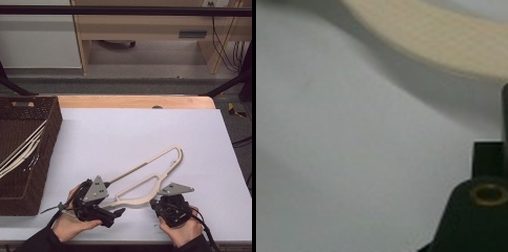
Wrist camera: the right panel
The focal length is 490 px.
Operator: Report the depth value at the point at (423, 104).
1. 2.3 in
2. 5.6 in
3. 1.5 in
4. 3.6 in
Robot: 2. 5.6 in
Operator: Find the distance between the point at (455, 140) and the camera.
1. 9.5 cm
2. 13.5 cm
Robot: 2. 13.5 cm
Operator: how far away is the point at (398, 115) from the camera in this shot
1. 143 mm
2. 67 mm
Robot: 1. 143 mm
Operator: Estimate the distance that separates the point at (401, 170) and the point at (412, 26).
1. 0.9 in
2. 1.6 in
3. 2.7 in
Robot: 2. 1.6 in
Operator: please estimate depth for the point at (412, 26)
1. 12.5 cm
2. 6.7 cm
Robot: 1. 12.5 cm
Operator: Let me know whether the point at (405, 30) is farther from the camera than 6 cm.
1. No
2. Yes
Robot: 2. Yes
